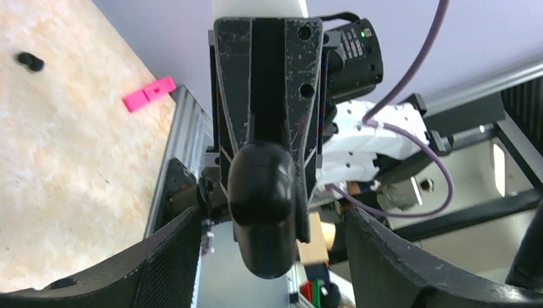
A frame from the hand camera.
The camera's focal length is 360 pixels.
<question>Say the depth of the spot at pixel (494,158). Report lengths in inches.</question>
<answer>166.9 inches.</answer>
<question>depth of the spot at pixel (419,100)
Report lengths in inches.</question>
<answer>19.6 inches.</answer>
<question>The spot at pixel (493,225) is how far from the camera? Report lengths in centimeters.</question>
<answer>392.0 centimeters.</answer>
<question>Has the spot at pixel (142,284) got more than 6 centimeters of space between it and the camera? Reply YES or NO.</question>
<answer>YES.</answer>
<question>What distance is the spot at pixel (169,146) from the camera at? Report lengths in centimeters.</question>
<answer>65.1 centimeters.</answer>
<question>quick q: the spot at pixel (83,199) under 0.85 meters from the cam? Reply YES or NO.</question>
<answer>YES.</answer>
